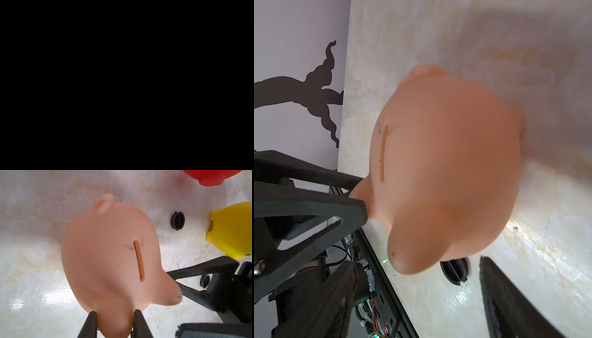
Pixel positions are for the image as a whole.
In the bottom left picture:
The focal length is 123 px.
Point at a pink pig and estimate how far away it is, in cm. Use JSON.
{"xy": [110, 265], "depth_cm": 8.8}
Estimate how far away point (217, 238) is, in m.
0.288
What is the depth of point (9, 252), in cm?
13.8
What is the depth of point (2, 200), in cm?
12.8
